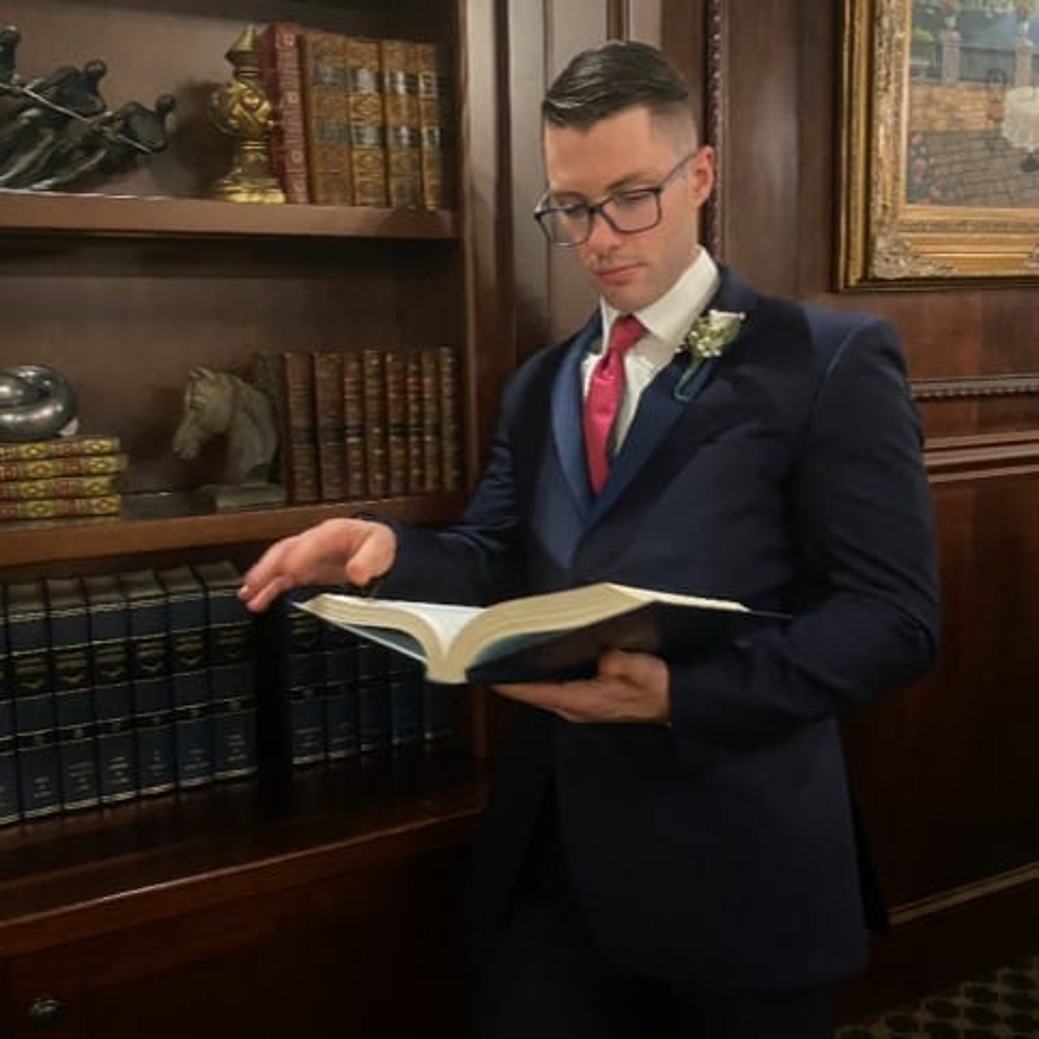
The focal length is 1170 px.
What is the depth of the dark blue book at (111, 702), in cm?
158.3
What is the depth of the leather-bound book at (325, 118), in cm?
156.6
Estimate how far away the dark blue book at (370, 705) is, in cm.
177.4
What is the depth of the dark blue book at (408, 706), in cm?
179.8
